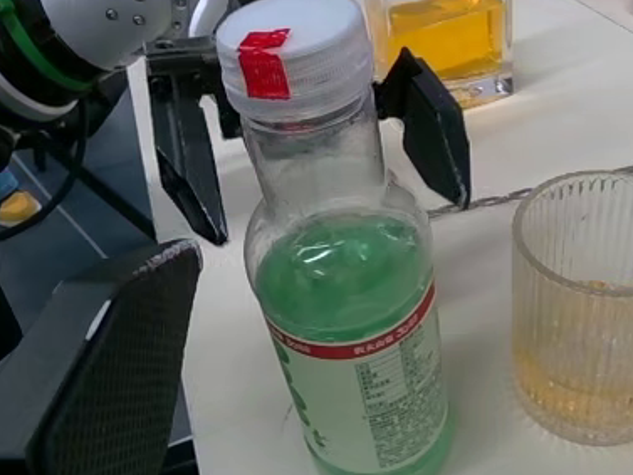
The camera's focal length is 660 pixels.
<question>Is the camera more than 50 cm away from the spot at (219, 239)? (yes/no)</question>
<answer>no</answer>
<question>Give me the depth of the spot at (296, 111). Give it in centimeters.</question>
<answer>About 16.1 cm from the camera.</answer>
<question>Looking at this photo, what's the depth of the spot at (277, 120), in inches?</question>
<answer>It's 6.5 in away.</answer>
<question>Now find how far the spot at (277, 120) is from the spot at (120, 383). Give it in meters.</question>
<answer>About 0.101 m, straight-line.</answer>
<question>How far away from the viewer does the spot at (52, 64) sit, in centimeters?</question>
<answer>33.0 cm or so.</answer>
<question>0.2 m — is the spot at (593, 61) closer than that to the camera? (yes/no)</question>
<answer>no</answer>
